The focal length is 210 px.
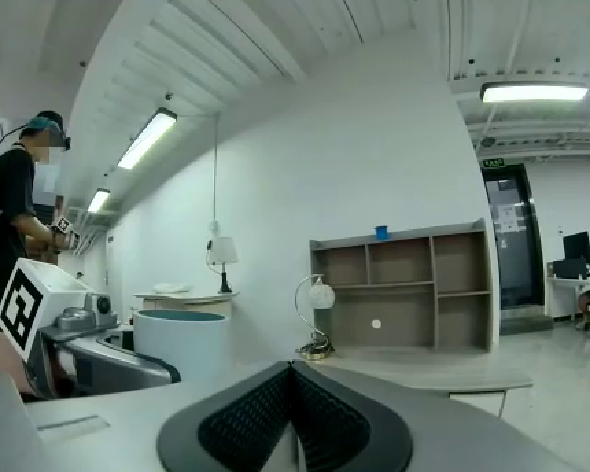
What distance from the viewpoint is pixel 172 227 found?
2224mm

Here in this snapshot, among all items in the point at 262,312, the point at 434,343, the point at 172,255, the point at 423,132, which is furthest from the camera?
the point at 172,255

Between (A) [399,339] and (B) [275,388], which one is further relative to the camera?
(A) [399,339]

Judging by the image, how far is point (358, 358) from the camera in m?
0.842

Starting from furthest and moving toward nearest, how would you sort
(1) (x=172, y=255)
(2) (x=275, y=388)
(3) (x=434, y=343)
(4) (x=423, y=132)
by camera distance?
(1) (x=172, y=255) → (4) (x=423, y=132) → (3) (x=434, y=343) → (2) (x=275, y=388)

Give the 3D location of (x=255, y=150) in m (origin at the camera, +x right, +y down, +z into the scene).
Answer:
(-0.321, -0.717, 1.677)

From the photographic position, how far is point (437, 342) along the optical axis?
2.517ft

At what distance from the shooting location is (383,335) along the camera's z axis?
3.268ft

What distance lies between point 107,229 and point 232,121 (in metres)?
4.099

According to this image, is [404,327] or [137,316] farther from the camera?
[404,327]

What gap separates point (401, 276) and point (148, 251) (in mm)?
2994

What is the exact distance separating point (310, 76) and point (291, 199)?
1.075m

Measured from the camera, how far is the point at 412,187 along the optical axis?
3.449 feet

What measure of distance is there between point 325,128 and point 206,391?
1559 mm

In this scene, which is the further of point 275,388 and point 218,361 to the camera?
point 218,361

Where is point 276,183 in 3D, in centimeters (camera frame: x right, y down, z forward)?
(-13.5, -39.1, 152.0)

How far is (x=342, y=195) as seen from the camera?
4.105 feet

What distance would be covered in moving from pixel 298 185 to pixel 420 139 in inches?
31.95

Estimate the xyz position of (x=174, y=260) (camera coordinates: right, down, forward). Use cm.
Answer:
(-134.1, 24.1, 211.5)

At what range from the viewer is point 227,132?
1.923 meters

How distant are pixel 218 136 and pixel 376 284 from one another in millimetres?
2001

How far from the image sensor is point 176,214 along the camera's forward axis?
2.205 meters

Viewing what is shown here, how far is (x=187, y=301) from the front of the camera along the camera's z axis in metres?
1.064
